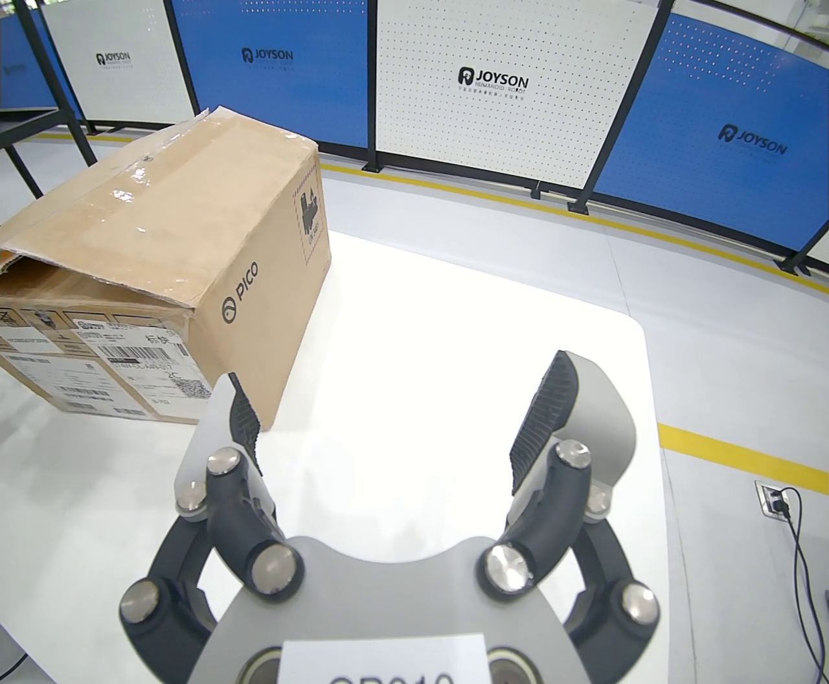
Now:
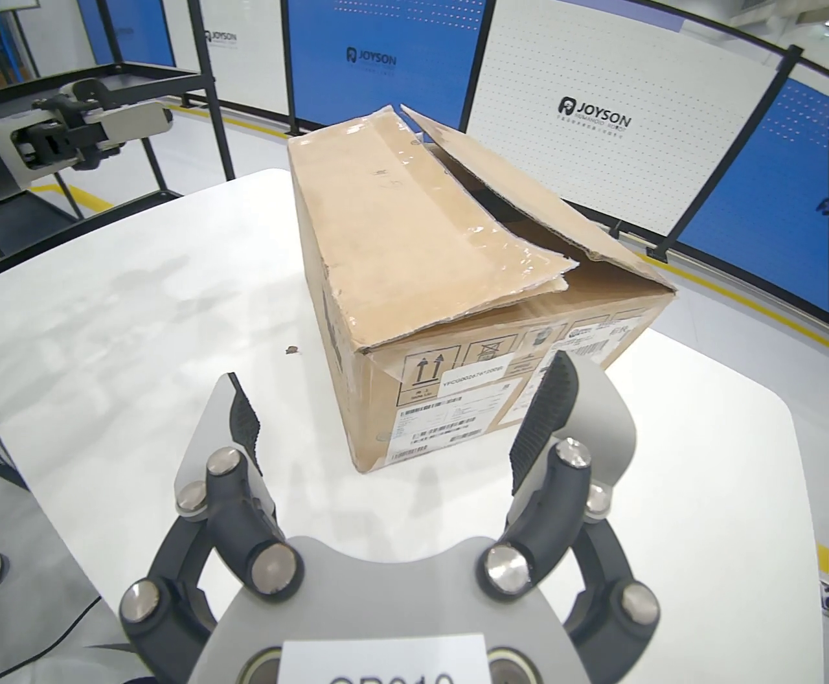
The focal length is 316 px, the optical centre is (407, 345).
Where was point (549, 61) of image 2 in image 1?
[441, 34]
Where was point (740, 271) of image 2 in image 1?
[656, 210]
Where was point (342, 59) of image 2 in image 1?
[239, 60]
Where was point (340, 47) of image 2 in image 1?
[235, 49]
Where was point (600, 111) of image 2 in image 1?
[497, 76]
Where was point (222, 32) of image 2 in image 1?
[114, 53]
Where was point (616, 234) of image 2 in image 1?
[538, 195]
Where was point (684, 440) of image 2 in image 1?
[514, 369]
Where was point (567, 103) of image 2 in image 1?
[466, 73]
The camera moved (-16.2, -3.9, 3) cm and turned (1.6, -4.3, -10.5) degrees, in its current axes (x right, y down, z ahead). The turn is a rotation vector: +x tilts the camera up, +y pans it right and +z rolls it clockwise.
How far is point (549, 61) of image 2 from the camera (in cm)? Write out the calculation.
Match in image 1: (441, 34)
Lens distortion: too large to triangulate
Depth by eye ≈ 157.7 cm
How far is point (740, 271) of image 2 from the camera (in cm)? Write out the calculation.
Match in image 1: (656, 210)
Lens distortion: too large to triangulate
Depth by eye ≈ 173.1 cm
